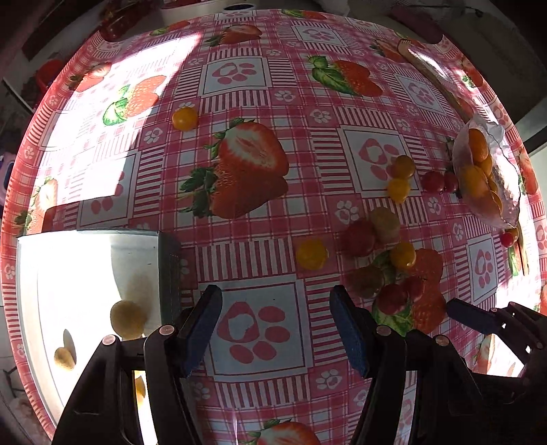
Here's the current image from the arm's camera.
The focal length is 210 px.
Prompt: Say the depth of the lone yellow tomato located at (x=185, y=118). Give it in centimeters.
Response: approx. 14.3cm

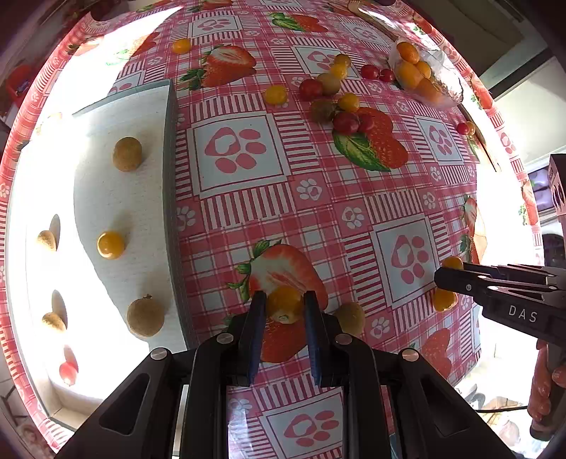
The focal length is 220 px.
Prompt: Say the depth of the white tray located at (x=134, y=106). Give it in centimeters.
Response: approx. 13.2cm

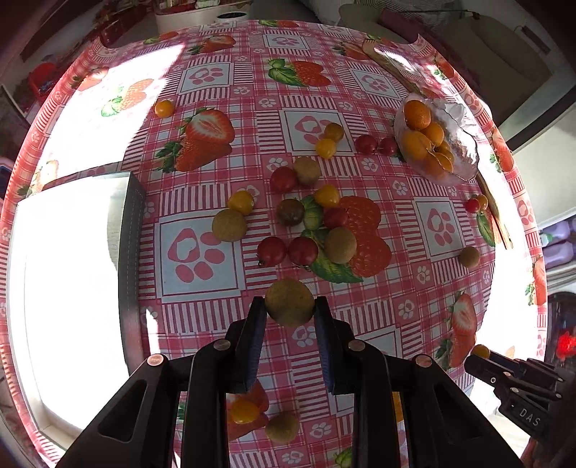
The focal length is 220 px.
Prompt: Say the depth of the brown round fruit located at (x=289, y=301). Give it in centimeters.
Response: approx. 10.9cm

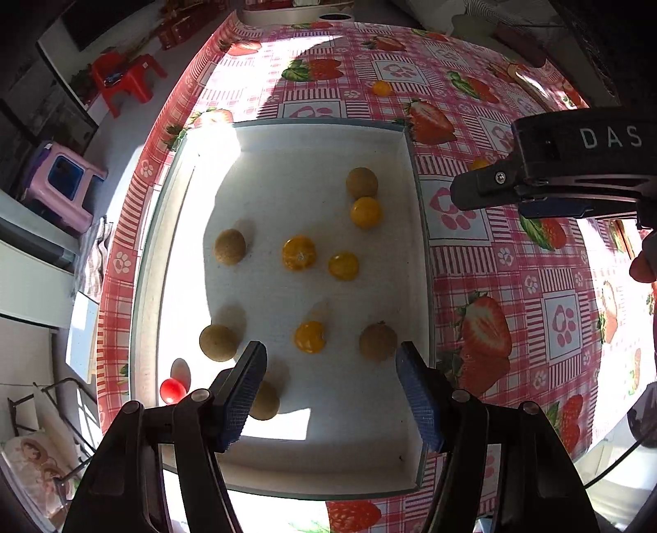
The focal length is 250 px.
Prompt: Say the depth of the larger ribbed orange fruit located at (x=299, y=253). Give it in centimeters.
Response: approx. 17.3cm

